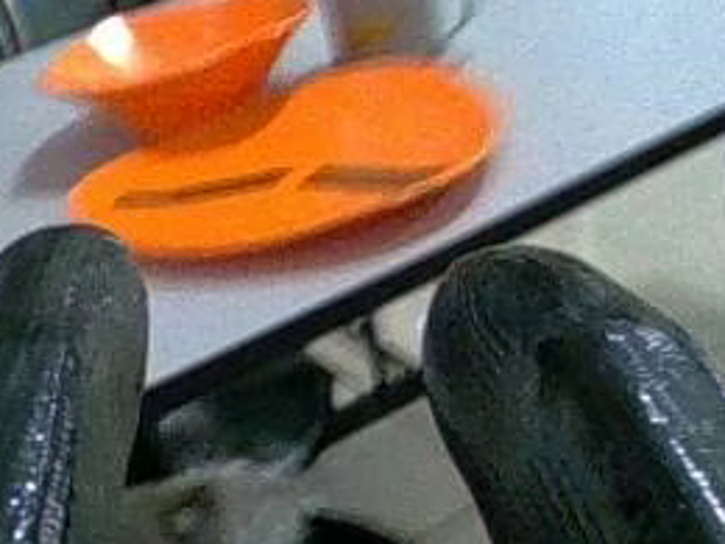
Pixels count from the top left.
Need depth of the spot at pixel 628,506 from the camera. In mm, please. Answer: 70 millimeters
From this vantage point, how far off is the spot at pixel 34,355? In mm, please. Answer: 73 millimeters
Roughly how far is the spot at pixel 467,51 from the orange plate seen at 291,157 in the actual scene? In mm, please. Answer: 160 millimeters
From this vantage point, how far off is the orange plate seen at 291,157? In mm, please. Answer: 610 millimeters
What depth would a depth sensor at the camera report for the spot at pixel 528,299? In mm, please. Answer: 91 millimeters
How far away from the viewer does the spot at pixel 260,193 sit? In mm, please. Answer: 563 millimeters
